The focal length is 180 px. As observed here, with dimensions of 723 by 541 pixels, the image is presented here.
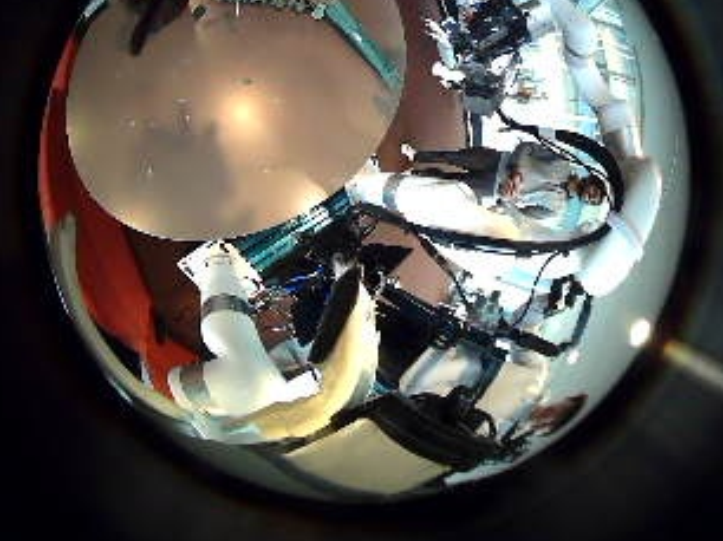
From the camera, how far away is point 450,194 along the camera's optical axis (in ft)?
0.93

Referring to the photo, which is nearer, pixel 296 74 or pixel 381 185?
pixel 296 74

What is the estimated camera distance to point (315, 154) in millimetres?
290

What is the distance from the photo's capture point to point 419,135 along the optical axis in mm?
1444

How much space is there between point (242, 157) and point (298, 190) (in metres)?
0.12

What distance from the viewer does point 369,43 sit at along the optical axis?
16.4cm

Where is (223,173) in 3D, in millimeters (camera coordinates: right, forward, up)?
(-231, 218, 127)

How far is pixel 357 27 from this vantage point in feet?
0.40

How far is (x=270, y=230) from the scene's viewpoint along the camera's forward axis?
39.8cm

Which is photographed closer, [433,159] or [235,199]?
[235,199]

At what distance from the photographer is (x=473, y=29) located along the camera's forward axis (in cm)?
5.9

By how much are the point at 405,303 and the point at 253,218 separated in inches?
27.39

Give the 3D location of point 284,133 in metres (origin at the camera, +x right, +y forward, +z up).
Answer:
(-0.143, 0.233, 0.222)

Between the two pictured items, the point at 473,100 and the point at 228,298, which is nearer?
the point at 473,100

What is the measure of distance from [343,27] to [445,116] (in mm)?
2350

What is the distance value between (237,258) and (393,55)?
2.149 feet

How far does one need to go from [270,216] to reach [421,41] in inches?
95.56

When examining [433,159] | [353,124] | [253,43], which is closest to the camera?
[253,43]

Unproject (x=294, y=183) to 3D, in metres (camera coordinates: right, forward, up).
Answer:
(-0.132, 0.301, 0.154)

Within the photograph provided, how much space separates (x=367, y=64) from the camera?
21.2 centimetres

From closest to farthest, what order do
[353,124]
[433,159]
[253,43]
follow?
[253,43] < [353,124] < [433,159]

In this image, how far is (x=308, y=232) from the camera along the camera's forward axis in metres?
0.46

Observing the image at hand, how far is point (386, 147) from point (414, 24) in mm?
1601
